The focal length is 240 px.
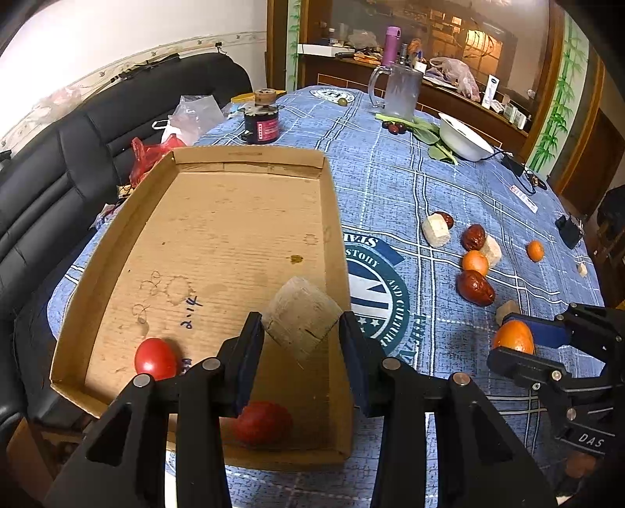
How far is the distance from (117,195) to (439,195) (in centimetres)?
102.2

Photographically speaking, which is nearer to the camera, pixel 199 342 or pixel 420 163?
pixel 199 342

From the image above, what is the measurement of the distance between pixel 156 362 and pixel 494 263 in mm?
343

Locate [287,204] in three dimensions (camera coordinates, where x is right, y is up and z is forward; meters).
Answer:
(-0.015, 0.056, 0.258)

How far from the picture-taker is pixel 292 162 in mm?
279

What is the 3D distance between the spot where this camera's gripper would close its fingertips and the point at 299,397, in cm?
5.8

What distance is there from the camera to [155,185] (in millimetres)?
237

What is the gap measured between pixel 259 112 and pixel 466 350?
0.402m

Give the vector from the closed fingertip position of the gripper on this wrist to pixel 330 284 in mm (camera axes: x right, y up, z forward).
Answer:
(23, 12, 58)

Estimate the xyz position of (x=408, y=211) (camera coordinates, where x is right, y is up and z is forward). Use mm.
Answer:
(133, 55, 273)

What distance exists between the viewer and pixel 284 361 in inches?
6.02

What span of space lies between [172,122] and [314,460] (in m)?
0.894

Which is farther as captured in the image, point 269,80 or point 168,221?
point 269,80

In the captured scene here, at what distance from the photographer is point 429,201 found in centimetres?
29.0

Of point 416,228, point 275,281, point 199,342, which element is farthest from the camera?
point 416,228

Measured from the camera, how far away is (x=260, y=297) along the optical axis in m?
0.182

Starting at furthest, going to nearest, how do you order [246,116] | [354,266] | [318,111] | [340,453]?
[318,111], [246,116], [354,266], [340,453]

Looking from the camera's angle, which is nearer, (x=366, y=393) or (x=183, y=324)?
(x=366, y=393)

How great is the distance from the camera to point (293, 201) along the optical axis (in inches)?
10.33

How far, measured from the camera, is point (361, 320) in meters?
0.185

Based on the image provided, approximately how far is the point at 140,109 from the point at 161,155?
40.8 cm

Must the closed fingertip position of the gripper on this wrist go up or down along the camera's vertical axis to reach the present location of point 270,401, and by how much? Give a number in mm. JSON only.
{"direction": "down", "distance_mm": 58}

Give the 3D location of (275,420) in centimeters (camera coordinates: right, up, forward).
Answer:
(-1.4, -8.9, 10.8)

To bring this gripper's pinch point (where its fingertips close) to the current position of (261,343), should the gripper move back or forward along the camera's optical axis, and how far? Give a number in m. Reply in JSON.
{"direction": "back", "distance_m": 0.025}

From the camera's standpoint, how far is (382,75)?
80.2 cm

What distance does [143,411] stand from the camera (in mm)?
49

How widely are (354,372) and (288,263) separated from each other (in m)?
0.133
